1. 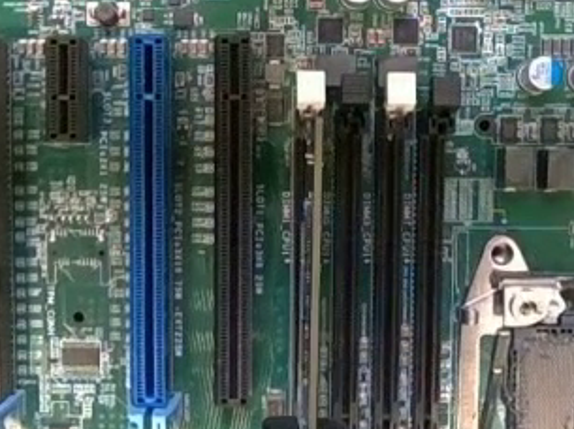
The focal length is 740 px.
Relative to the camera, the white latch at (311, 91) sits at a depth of 0.169 m.
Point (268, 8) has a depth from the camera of 0.184 m.
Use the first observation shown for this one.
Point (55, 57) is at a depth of 0.173 m.
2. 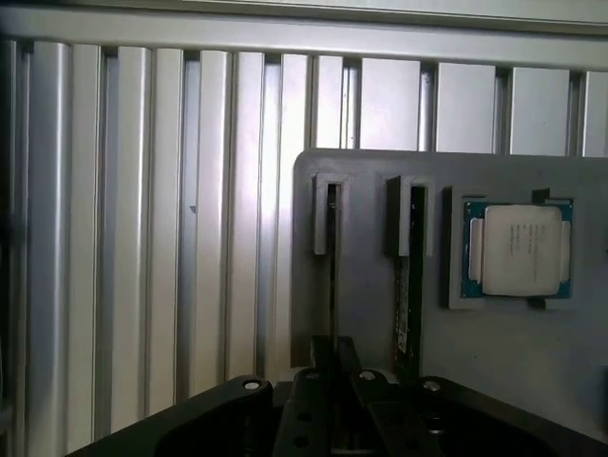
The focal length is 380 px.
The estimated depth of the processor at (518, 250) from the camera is 0.173 m.
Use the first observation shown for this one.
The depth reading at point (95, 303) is 0.187 m.
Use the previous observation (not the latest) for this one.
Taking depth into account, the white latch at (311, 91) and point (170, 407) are 0.083 m apart.
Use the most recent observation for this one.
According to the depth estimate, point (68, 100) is 0.182 m from the camera.
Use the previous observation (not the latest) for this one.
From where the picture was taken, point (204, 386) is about 0.190 m away.
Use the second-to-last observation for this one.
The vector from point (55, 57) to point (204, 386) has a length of 0.090 m.
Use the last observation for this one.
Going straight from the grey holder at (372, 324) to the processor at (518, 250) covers 0.077 m.
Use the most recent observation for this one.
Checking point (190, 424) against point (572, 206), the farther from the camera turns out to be point (572, 206).
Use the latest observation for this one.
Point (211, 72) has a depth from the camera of 0.185 m.
